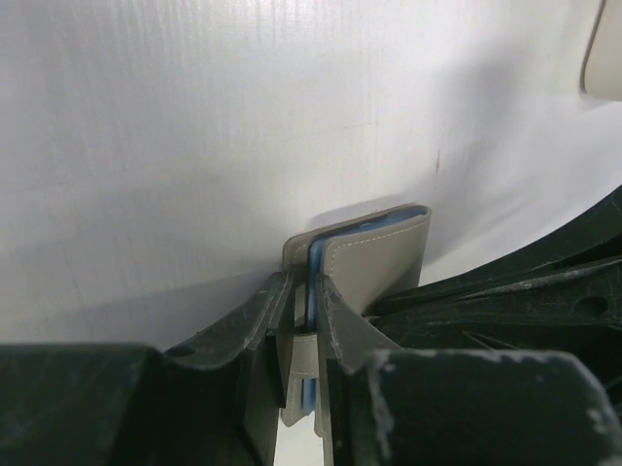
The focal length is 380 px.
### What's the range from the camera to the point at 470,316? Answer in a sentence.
The point at 470,316 has a depth from the camera of 0.145 m.

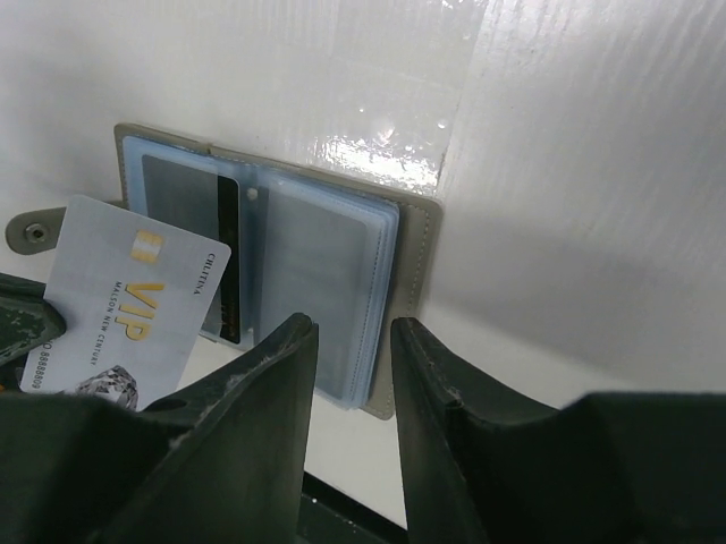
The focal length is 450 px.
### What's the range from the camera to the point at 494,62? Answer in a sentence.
The point at 494,62 has a depth from the camera of 0.134 m.

